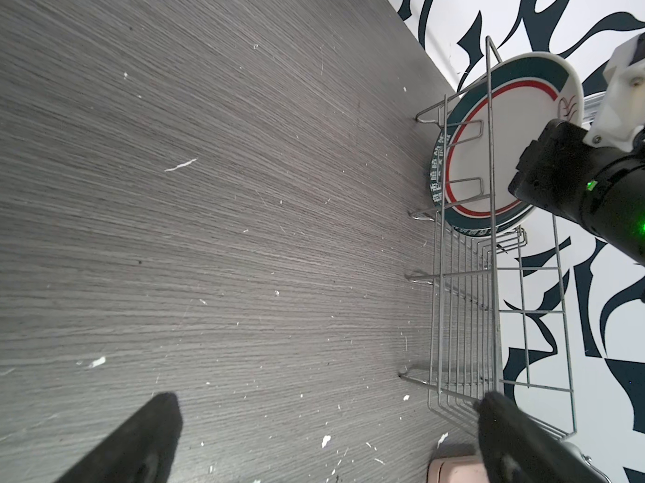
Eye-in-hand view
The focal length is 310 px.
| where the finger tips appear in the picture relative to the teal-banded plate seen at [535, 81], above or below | Below |
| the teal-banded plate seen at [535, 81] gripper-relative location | Right by 245 mm, then up by 73 mm, then forward by 327 mm |
